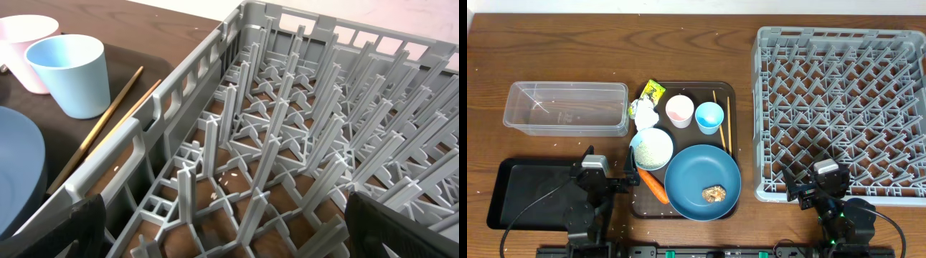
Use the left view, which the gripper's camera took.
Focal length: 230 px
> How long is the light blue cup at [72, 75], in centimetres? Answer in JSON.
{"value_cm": 9.8}
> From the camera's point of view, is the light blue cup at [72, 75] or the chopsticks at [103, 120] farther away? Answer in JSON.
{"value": "chopsticks"}
